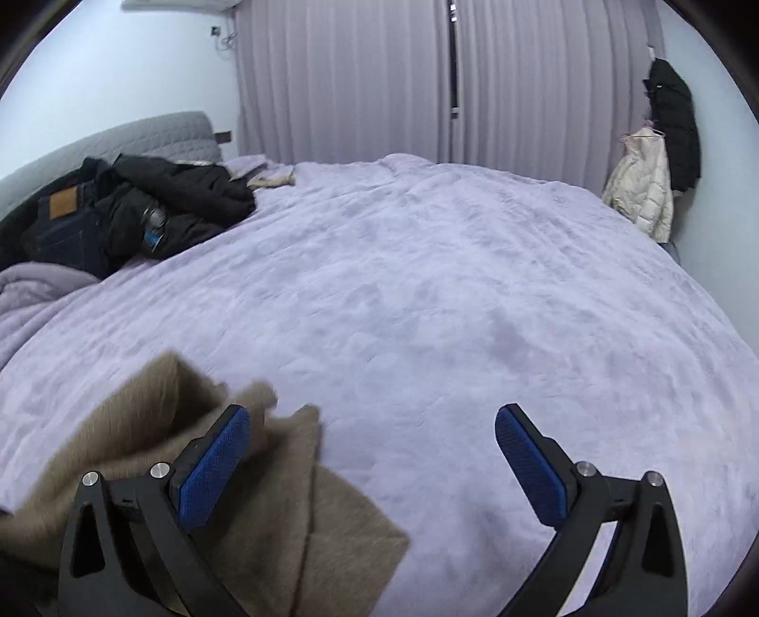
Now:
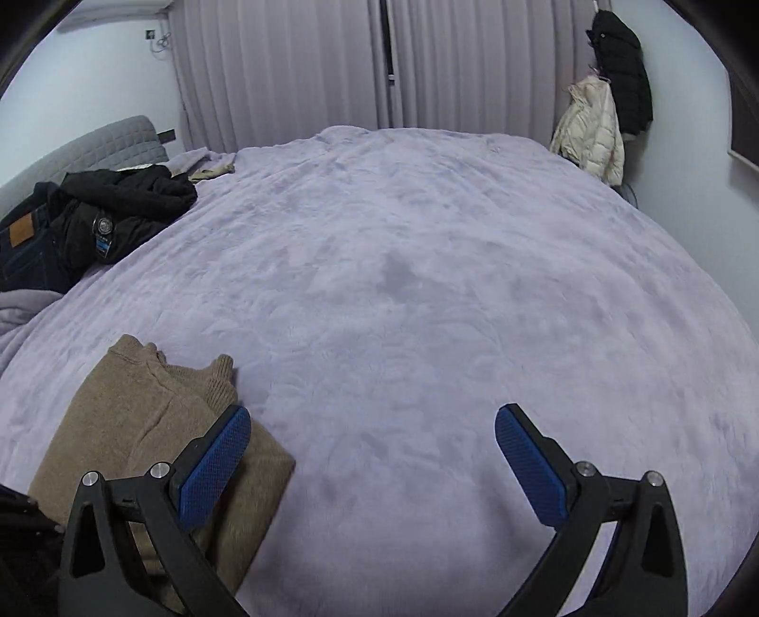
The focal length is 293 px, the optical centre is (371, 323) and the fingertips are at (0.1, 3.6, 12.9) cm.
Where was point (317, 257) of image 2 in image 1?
[415, 302]
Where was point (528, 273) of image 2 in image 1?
[618, 348]
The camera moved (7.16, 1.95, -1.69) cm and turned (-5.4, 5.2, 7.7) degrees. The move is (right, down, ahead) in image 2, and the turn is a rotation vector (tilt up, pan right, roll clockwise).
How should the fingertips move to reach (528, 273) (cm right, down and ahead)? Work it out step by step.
Same point in image 1: (618, 348)
Lens distortion: too large to triangulate
Depth ≈ 24.5 cm
Right of the camera ≈ 14.8 cm
Down from the camera ≈ -4.7 cm
From the fingertips = (right, down, depth) − fingertips = (14.8, -4.7, 24.5) − (0.1, 3.6, 12.9) = (14.7, -8.3, 11.6) cm
Would the fingertips close on that exact spot? no
